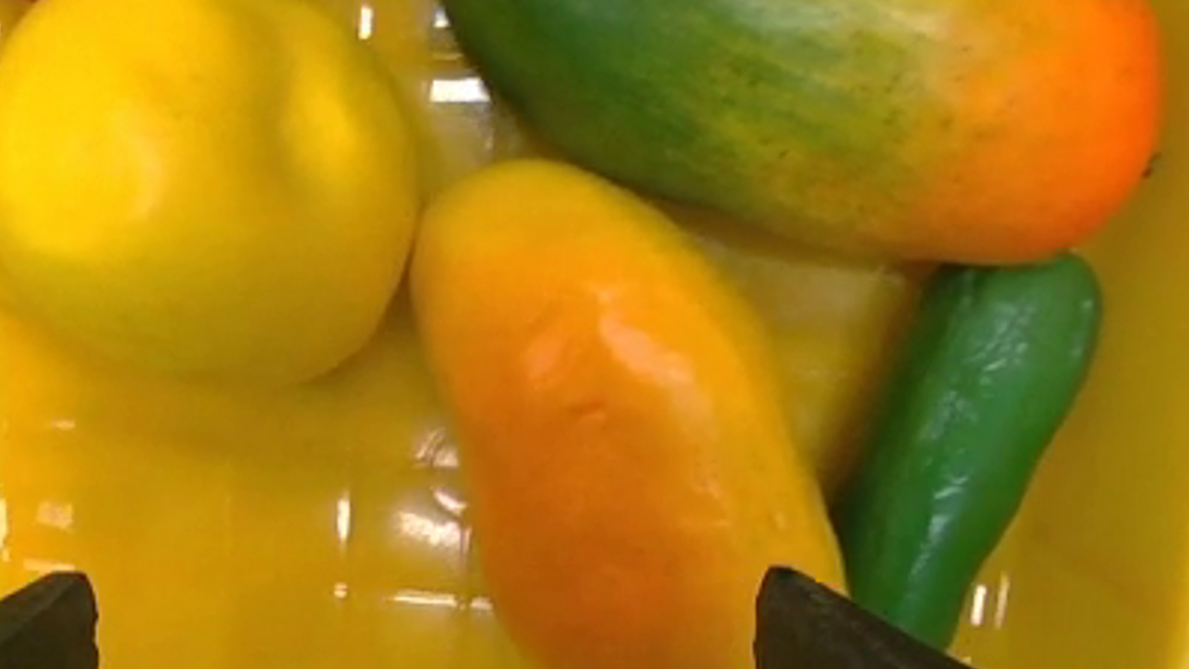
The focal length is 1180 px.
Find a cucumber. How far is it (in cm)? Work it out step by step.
Location: (993, 362)
Edge pixels: (882, 398), (1036, 464)
Apparent size = √((1036 − 882)² + (464 − 398)²) = 168 px
Actual size ≈ 2.7 cm
Depth = focal length × actual size ÷ apparent size = 1180 × 2.7 ÷ 168 = 19.0 cm
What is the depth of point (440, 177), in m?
0.232
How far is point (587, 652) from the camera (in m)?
0.193
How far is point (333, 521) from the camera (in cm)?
25.0
